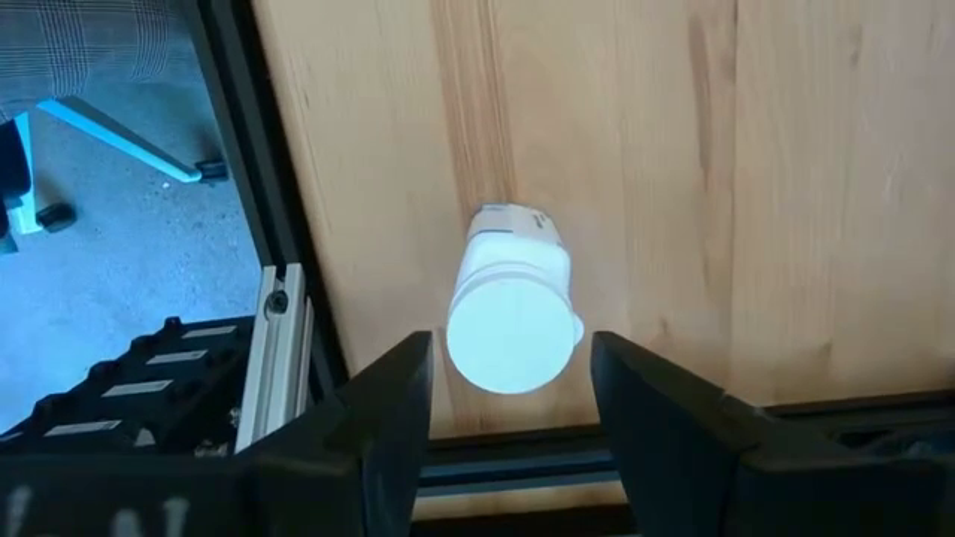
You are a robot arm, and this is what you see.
<question>from the fingertips, is the white bottle near (509, 305) under 70 millimetres away
Answer yes or no.</question>
<answer>Yes.</answer>
